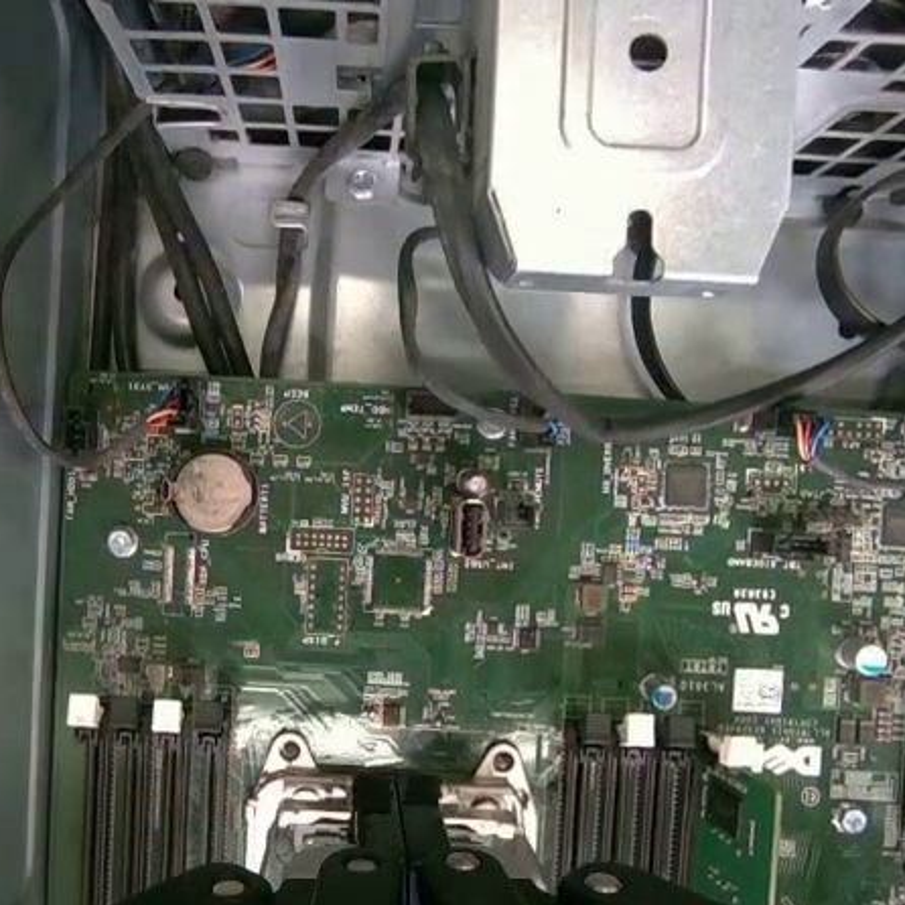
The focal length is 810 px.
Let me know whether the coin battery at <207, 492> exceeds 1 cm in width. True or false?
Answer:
True.
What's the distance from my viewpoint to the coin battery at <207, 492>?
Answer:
20.4 cm.
